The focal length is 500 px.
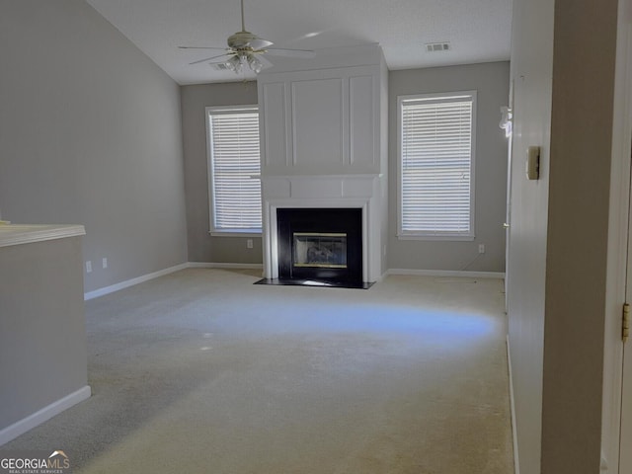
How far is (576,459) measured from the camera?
119 centimetres

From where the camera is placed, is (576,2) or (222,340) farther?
(222,340)

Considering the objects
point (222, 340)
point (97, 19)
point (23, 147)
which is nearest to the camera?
point (222, 340)

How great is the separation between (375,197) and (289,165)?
1.22 meters

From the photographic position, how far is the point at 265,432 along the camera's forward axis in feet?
8.26

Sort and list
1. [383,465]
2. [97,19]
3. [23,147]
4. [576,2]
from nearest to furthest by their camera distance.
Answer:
[576,2] → [383,465] → [23,147] → [97,19]

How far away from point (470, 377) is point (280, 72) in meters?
4.61

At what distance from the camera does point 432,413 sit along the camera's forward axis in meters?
2.69

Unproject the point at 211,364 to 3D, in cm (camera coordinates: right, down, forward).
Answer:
(-72, 89, 348)

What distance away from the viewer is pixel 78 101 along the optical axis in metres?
5.45

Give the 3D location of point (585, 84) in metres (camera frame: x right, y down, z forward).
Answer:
(0.59, -0.34, 1.10)

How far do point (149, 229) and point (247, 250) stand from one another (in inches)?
56.5

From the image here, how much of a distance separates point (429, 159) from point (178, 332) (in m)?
3.94

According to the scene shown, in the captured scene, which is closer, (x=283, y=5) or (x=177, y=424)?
(x=177, y=424)

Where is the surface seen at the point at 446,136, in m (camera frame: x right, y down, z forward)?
(1.69, -1.30, 6.48)

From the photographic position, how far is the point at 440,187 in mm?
6559

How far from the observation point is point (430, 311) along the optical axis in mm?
4824

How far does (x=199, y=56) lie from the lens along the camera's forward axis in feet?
21.4

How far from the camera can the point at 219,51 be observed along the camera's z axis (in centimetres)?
617

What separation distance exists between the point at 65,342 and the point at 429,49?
4.99 meters

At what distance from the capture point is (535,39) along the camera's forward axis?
64.4 inches

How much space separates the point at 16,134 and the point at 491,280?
5.42 m
